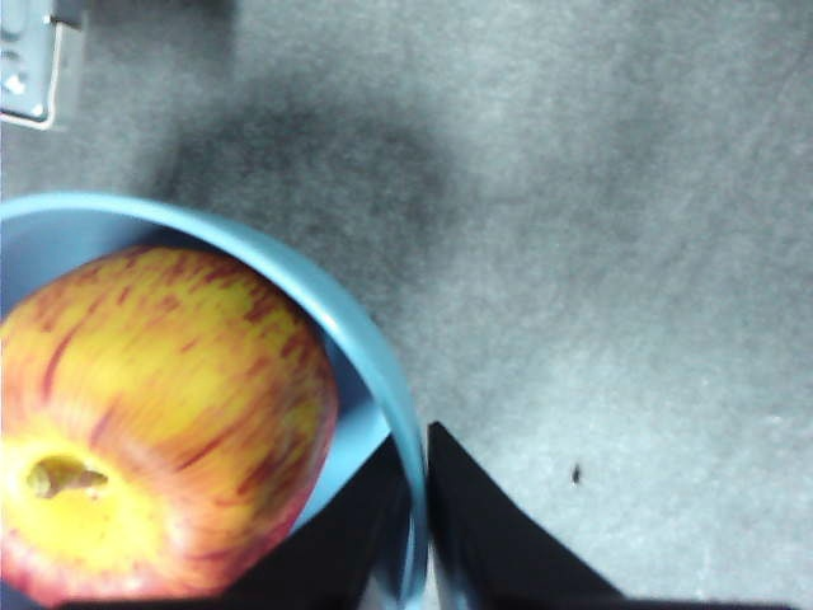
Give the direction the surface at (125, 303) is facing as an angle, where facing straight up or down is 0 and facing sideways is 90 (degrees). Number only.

66

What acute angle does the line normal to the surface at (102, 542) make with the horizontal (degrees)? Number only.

75

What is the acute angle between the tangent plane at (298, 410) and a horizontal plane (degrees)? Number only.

85

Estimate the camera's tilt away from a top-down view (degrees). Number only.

20

